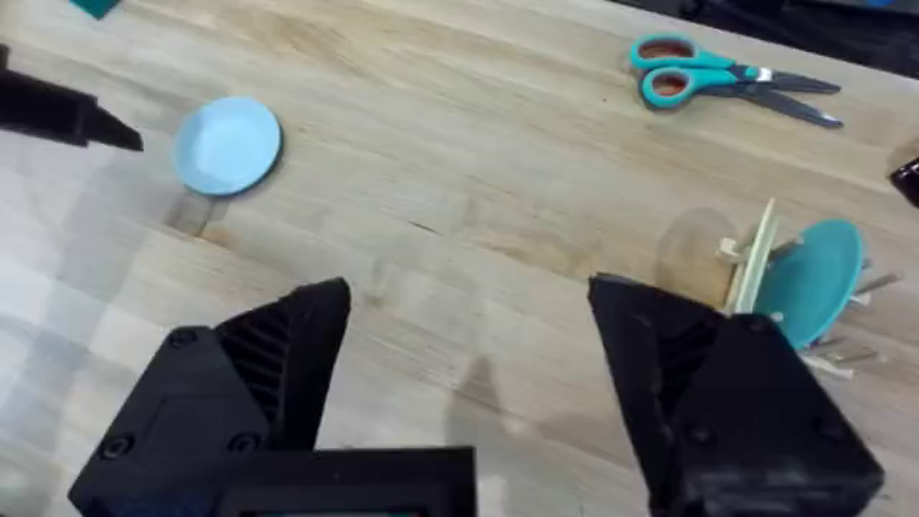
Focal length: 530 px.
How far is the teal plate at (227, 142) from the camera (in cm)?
58.0
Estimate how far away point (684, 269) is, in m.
0.480
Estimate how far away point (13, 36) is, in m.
0.629
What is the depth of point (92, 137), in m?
0.379
